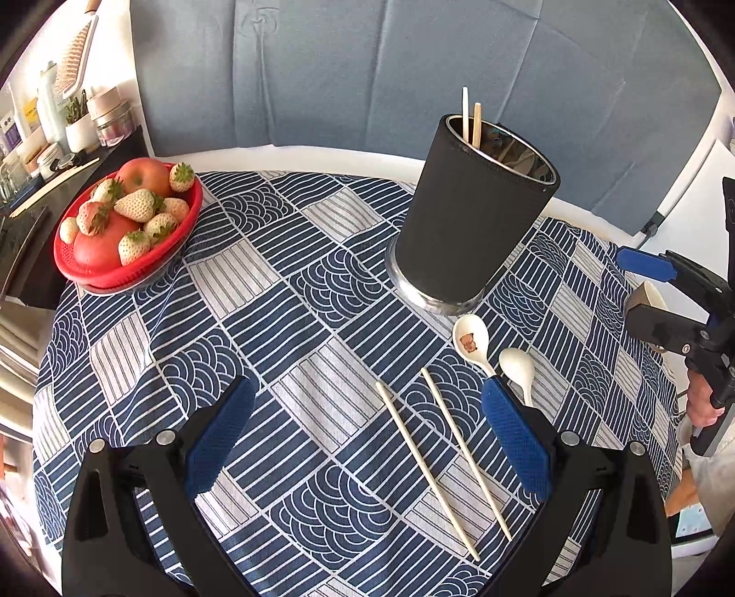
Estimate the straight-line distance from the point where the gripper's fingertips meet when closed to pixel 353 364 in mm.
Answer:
106

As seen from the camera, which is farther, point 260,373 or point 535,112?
point 535,112

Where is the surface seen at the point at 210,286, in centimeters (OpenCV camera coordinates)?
(-15.4, -1.2, 24.9)

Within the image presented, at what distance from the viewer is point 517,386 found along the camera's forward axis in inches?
9.64

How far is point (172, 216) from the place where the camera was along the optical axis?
0.673 ft

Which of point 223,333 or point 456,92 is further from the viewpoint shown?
point 456,92

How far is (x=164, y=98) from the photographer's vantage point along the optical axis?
27.4cm

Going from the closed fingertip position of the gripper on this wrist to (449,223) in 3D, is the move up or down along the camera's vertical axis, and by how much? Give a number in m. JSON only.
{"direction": "up", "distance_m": 0.092}

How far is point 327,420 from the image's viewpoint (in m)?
0.207

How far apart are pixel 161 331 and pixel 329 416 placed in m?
0.172

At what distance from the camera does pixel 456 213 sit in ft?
0.639

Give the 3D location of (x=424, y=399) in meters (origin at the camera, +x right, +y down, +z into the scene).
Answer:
(0.049, 0.086, 0.228)

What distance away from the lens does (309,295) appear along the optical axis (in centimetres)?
26.4

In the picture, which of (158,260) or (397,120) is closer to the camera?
(158,260)

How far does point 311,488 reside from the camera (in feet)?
0.568

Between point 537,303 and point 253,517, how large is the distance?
371 millimetres

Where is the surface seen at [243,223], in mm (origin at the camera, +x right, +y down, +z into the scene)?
(-143, -87, 298)

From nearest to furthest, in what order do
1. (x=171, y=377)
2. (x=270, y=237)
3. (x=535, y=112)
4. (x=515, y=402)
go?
(x=515, y=402), (x=171, y=377), (x=270, y=237), (x=535, y=112)

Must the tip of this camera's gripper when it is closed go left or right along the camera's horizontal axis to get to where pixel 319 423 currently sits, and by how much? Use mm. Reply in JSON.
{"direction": "left", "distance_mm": 37}

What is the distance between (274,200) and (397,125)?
8.63 inches

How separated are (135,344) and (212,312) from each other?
8.9 cm

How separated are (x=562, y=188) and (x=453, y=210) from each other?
1.470ft

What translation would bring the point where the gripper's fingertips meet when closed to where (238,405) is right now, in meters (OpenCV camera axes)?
(-0.048, 0.005, -0.037)

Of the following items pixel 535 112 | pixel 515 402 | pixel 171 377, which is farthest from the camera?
pixel 535 112

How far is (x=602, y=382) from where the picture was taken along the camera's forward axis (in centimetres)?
26.4

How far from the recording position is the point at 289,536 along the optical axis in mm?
149

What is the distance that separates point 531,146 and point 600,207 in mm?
483
